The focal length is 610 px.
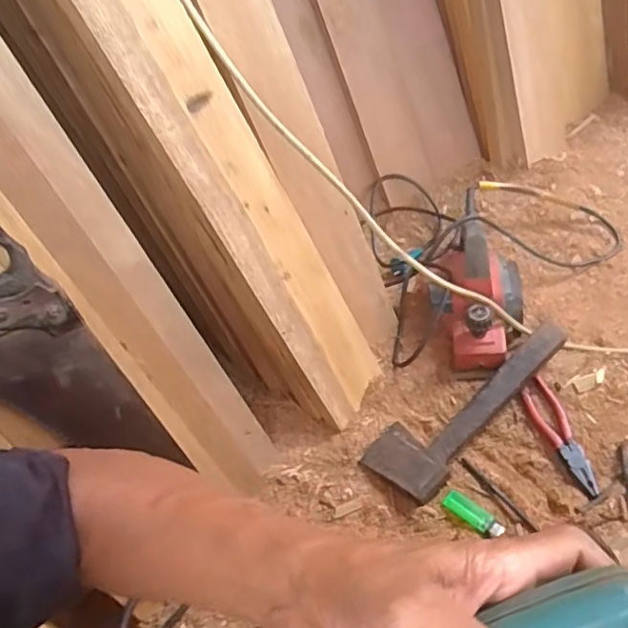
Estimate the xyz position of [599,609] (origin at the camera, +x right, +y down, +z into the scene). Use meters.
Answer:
(0.119, 0.123, 0.233)

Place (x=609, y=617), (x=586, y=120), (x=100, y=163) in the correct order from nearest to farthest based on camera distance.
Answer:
(x=609, y=617) < (x=100, y=163) < (x=586, y=120)

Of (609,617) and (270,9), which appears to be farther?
(270,9)

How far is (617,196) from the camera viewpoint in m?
1.09

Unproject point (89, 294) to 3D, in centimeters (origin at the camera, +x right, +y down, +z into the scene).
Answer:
(-20.9, -1.7, 61.9)

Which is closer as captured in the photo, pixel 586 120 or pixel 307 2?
pixel 307 2

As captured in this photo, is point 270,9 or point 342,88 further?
point 342,88

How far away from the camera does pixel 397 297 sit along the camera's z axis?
102.3cm

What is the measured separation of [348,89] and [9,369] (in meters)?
0.79

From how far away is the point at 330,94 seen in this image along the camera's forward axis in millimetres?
1071

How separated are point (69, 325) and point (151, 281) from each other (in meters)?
0.10

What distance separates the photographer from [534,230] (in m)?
1.08

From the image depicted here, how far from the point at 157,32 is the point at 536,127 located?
2.510 ft

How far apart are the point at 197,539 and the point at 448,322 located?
643 millimetres

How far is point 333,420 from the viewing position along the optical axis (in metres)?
0.87

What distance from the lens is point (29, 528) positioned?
33.5 centimetres

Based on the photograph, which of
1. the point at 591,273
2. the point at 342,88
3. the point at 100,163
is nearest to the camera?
the point at 100,163

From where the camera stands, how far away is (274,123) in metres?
0.74

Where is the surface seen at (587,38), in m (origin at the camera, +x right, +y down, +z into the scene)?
(0.587, -0.586, 1.235)

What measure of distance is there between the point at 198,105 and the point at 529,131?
2.307ft

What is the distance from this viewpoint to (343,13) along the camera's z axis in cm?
109.8

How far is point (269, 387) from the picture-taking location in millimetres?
908

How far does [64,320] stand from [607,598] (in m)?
0.50
